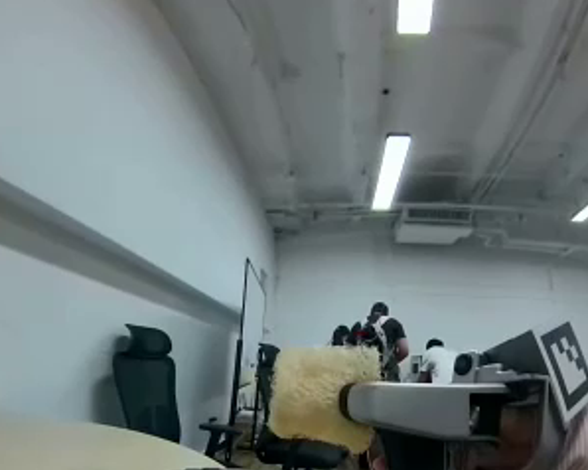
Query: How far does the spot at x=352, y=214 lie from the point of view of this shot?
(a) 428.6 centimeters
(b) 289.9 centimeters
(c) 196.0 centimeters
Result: (a)
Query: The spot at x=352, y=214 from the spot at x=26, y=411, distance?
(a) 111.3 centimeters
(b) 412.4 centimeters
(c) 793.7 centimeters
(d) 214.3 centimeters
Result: (b)
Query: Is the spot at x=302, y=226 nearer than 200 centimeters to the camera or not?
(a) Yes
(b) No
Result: (b)
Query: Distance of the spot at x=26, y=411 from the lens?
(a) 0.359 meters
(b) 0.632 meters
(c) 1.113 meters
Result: (b)
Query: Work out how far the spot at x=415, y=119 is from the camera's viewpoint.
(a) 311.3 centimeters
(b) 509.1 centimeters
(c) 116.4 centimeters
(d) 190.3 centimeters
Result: (a)
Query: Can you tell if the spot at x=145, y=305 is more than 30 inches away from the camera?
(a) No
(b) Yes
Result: (b)
